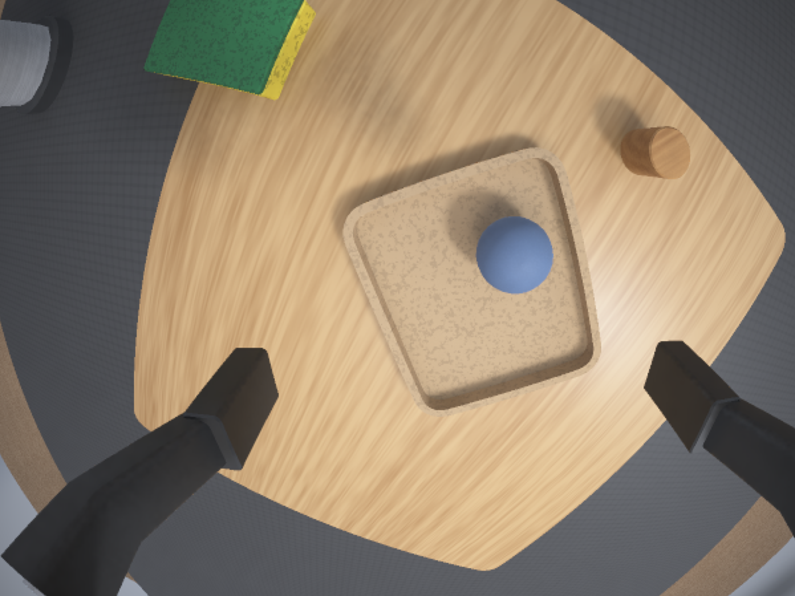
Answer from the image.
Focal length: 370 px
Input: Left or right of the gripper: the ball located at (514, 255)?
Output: right
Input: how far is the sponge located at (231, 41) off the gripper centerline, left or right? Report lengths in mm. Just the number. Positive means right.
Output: -112
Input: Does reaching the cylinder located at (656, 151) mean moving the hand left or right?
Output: right
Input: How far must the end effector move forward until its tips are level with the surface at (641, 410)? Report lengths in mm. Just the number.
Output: 121
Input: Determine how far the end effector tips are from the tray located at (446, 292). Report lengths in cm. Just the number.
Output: 12.8
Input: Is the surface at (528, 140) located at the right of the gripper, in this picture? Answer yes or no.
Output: yes
